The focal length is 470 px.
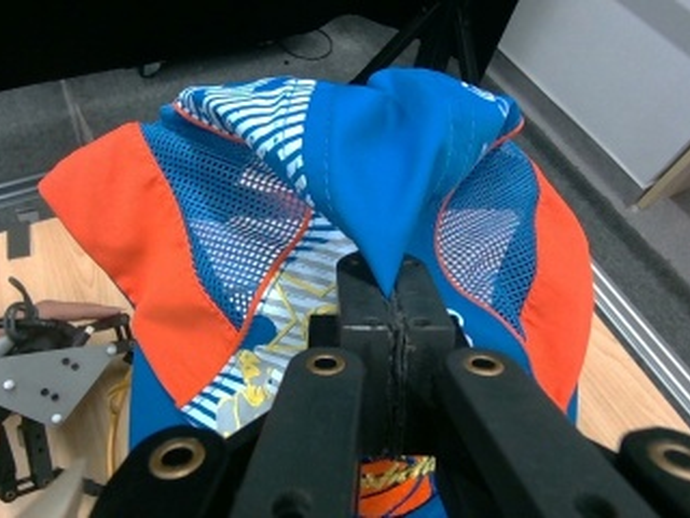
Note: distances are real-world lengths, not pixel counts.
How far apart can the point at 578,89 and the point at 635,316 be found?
0.74m

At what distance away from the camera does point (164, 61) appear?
1.59 metres

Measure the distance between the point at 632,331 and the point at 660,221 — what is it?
51.4 centimetres

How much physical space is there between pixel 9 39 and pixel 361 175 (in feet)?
4.85

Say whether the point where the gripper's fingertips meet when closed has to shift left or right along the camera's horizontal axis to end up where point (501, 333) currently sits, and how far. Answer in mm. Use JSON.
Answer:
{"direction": "right", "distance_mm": 34}

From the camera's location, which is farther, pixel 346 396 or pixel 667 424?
pixel 667 424

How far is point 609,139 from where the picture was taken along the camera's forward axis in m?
1.46

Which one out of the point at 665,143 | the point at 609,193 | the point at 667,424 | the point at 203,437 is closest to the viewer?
the point at 203,437

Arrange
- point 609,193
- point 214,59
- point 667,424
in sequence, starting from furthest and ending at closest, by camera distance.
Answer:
point 214,59 → point 609,193 → point 667,424

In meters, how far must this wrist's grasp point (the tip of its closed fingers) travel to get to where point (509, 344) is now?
0.04

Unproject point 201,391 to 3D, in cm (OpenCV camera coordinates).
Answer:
(-3.9, 3.6, 12.7)

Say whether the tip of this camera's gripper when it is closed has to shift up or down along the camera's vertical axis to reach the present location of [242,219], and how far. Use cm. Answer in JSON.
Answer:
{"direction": "up", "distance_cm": 2.0}

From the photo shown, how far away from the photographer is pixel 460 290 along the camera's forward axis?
0.425 feet

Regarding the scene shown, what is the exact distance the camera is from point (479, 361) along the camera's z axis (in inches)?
2.92

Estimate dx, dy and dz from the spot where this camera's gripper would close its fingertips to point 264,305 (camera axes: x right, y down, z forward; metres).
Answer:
(-0.030, 0.005, 0.020)

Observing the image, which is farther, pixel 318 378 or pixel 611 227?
pixel 611 227

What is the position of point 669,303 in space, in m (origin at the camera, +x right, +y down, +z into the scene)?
(0.887, 0.121, 1.286)

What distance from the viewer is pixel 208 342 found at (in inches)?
5.20

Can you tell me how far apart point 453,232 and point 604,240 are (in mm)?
1440

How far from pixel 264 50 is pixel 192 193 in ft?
5.64

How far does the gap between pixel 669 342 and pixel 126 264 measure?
1.43 m

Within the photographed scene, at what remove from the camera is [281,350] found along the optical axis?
12.7 cm

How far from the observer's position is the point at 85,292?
17.93 inches

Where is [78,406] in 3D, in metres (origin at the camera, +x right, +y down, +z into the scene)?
(-0.229, 0.127, 0.395)

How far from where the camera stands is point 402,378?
0.274ft

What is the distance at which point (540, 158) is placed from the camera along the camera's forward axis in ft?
5.04

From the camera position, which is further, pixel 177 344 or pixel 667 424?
pixel 667 424
